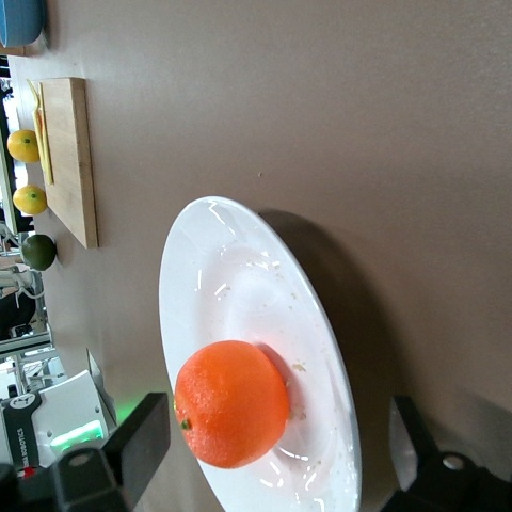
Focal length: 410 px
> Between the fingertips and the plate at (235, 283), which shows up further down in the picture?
the fingertips
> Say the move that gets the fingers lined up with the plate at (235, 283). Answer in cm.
3.9 left and 2.8 up
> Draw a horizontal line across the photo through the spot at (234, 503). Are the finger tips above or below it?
above
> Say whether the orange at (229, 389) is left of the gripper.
yes
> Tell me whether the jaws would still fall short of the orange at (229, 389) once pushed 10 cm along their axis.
no
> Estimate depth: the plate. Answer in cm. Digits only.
28.2
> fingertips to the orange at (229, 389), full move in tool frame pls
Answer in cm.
3.3 left, 2.1 down and 6.3 forward
